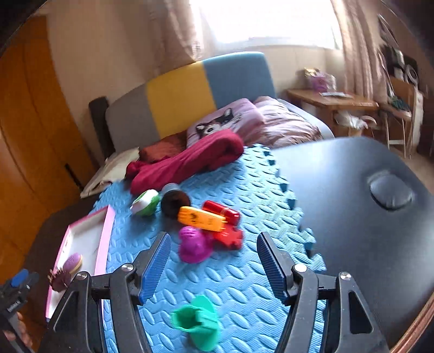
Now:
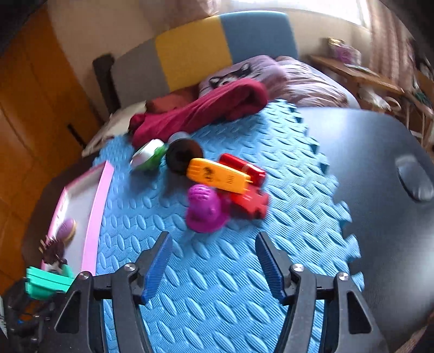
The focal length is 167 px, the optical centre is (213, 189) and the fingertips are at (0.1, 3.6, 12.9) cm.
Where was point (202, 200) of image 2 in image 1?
[190, 238]
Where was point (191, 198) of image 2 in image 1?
[181, 237]
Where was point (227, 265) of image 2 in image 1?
[212, 286]
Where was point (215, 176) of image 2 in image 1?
[198, 219]
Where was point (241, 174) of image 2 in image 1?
[219, 217]
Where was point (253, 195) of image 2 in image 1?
[230, 232]
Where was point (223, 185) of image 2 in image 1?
[205, 226]
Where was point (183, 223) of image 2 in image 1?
[177, 257]
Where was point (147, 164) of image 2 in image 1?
[145, 211]
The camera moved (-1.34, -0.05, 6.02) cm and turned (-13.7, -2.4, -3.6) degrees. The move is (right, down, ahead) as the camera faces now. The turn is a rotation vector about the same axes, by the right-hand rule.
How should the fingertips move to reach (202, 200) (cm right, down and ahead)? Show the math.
Match in image 1: (190, 238)
Lens distortion: small
Corrected for the turn = (190, 238) rotated by (13.7, 2.4, 3.6) degrees = (196, 195)
Disparity in x = 196 - 202 = -6 px, too small to triangulate
Depth by eye ≈ 17.3 cm
Right of the camera = (x - centre x) × depth / focal length = (202 - 213) × 17.3 / 167 = -1.1 cm
Down from the camera = (y - centre y) × depth / focal length = (200 - 189) × 17.3 / 167 = 1.1 cm
Offset = (right, down, depth) - fingertips = (-1.1, 1.1, 17.3) - (0.1, 3.6, 12.9) = (-1.2, -2.5, 4.4) cm
Between the fingers? no
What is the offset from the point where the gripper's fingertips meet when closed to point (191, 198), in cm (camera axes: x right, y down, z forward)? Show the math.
Match in image 1: (181, 237)
Lens distortion: small
Corrected for the turn = (181, 237) rotated by (13.7, 2.4, 3.6) degrees = (188, 194)
Disparity in y = 194 - 198 = -4 px, too small to triangulate
Depth by eye ≈ 17.8 cm
Right of the camera = (x - centre x) × depth / focal length = (191 - 213) × 17.8 / 167 = -2.3 cm
Down from the camera = (y - centre y) × depth / focal length = (198 - 189) × 17.8 / 167 = 1.0 cm
Offset = (right, down, depth) - fingertips = (-2.3, 1.0, 17.8) - (0.1, 3.6, 12.9) = (-2.4, -2.6, 4.9) cm
Between the fingers? no
